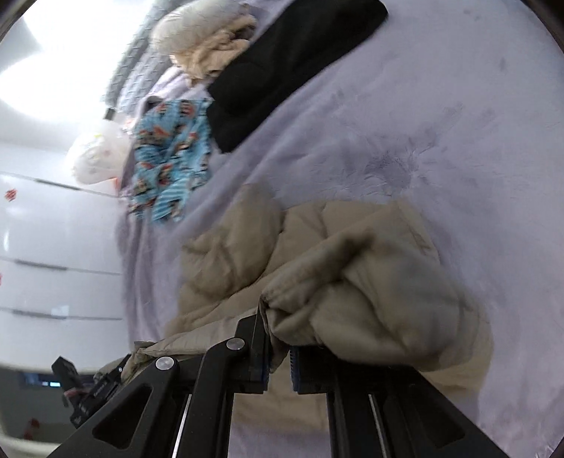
Operator: How far from the camera would you say the spot at (x=116, y=87) is?
Robot: 1.010 m
Operator: Is the camera more than 1.1 m away from the spot at (x=140, y=129)? Answer yes or no.
Robot: no
Operator: Looking at this photo, what's the depth of the spot at (x=392, y=351)?
Robot: 0.060 m
Operator: What's the camera depth reading for the spot at (x=120, y=102)?
Robot: 1.127 m
